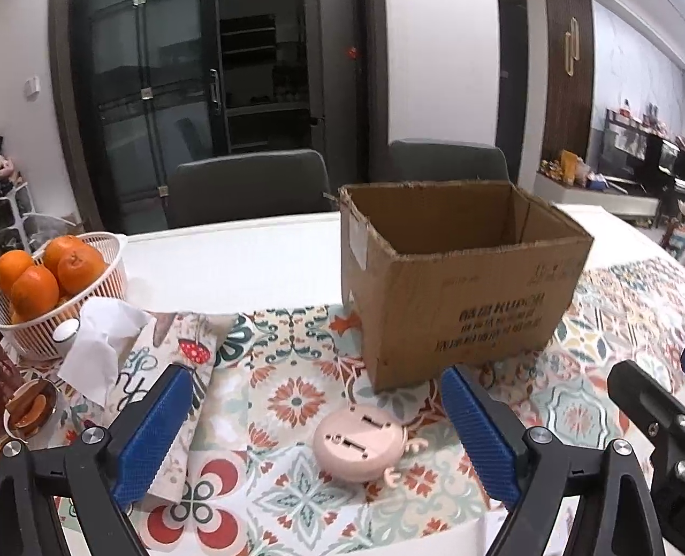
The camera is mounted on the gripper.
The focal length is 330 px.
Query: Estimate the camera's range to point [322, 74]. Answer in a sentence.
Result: Measured from the camera, point [322, 74] is 137.6 cm away.
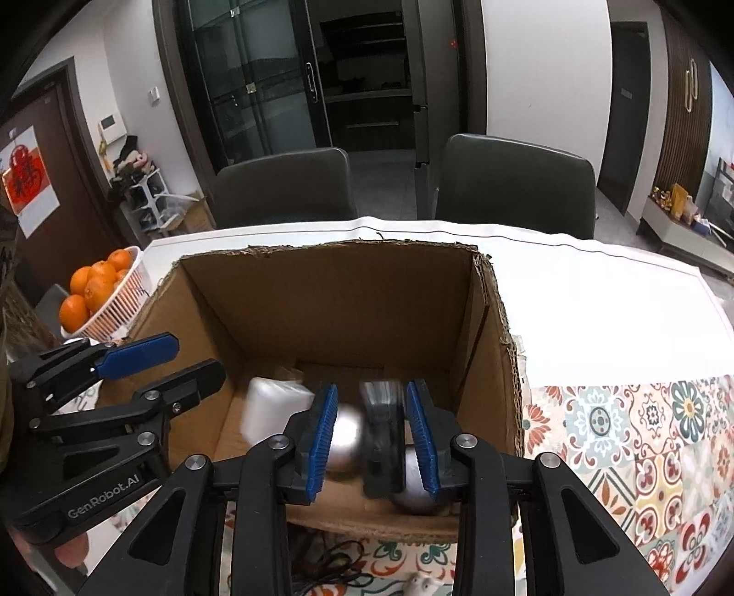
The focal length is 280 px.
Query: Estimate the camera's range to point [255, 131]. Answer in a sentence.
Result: Measured from the camera, point [255, 131] is 118.4 cm away.
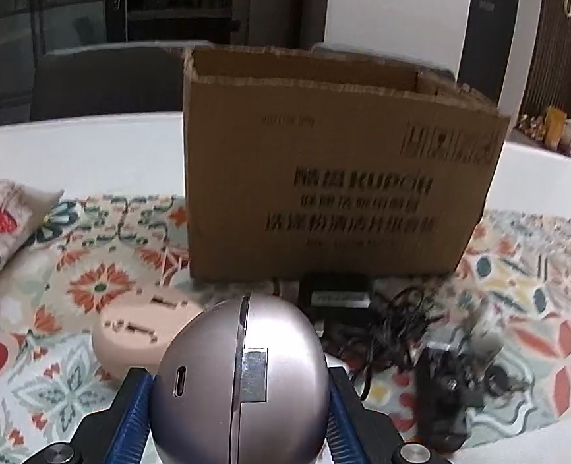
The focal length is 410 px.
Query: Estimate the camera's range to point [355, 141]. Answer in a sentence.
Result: Measured from the camera, point [355, 141] is 24.4 cm away.
